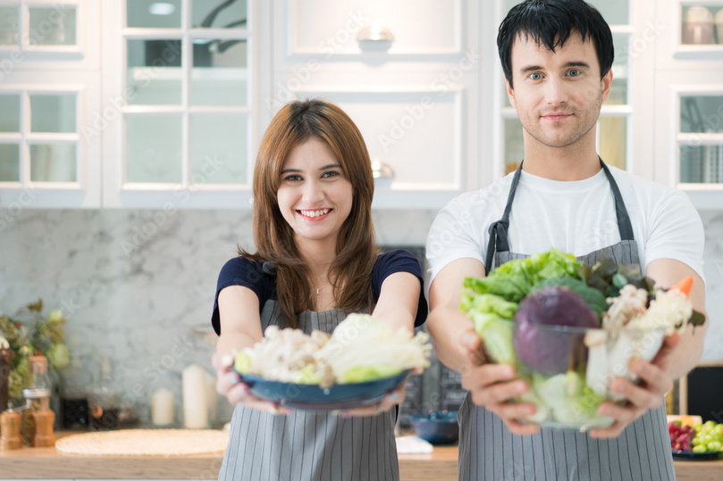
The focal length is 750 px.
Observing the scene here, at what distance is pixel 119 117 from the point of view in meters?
2.36

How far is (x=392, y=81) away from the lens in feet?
7.56

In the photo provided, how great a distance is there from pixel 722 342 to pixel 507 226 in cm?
166

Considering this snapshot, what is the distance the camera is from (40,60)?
238 centimetres

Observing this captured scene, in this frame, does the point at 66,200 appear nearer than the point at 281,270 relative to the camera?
No

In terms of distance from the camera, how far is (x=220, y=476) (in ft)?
4.53

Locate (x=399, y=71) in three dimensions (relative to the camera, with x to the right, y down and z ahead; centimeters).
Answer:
(12, -52, 230)

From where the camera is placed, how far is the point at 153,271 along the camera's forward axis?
9.04 feet

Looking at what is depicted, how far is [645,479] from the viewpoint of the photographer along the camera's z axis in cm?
129

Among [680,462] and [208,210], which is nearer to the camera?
[680,462]

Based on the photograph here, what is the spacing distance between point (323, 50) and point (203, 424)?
4.30 feet

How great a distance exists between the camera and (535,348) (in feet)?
2.85

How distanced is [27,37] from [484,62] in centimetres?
143

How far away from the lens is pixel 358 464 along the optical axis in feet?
4.39

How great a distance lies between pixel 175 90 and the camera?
239 centimetres

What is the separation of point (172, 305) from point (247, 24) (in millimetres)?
1046

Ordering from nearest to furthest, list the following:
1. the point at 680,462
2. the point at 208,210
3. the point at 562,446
the point at 562,446
the point at 680,462
the point at 208,210

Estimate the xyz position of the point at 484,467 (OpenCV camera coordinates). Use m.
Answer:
(0.22, 0.40, 1.33)

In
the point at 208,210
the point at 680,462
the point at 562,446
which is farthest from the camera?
the point at 208,210

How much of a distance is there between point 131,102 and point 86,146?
199 millimetres

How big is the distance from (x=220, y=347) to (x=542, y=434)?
57 cm

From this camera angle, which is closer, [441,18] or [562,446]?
[562,446]

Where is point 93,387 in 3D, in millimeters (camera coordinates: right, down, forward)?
(-961, 529, 2709)
